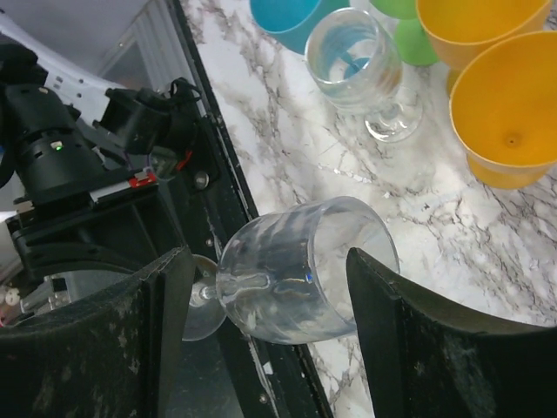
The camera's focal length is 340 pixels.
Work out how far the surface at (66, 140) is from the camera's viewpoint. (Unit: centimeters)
approximately 26.4 cm

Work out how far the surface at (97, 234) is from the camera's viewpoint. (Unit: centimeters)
approximately 24.7 cm

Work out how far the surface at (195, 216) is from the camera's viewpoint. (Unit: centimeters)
approximately 56.0 cm

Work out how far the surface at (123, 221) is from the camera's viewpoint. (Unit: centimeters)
approximately 25.8 cm

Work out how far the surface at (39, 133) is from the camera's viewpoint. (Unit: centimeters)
approximately 25.8 cm

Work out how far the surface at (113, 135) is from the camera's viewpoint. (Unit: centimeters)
approximately 45.2 cm

